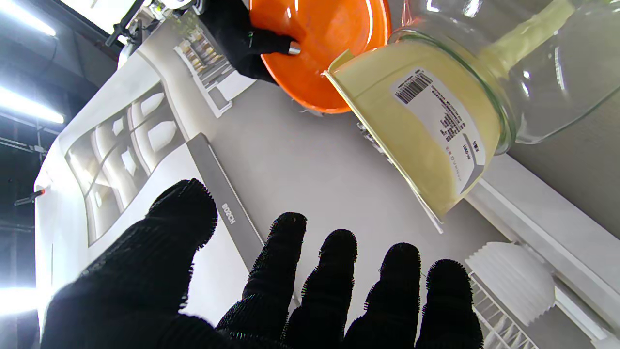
The depth of the orange bowl seen at 319,43 is 0.325 m.
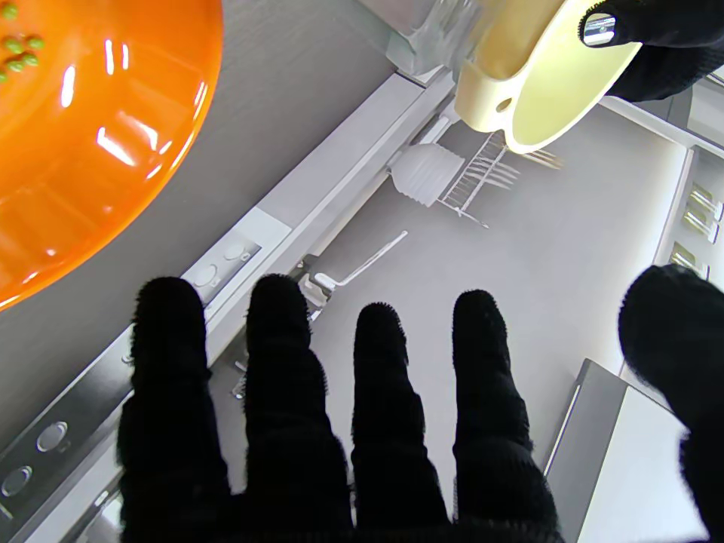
The depth of the bowl seen at 29,165 is 0.185 m.
